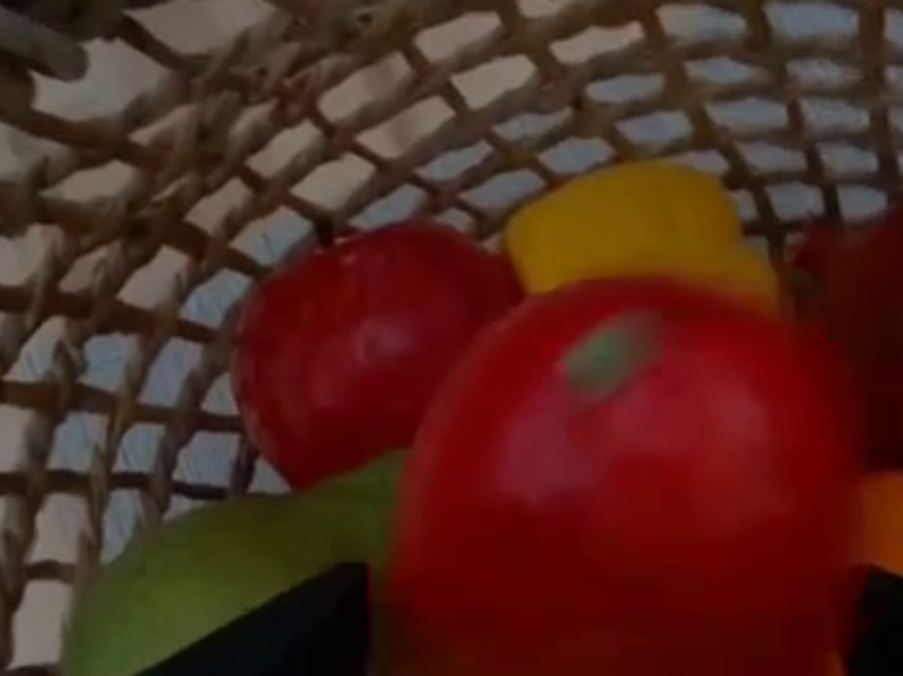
**Question:** Are you pointing at the red fruit at (363, 322) closely enough that the miss is under 1 inch?
**Answer:** Nope.

**Question:** What forward distance along the gripper's axis separates the fingertips from the red fruit at (363, 322) in inches? A rough figure will do. Reply in plain English.
**Answer:** 4 inches ahead.

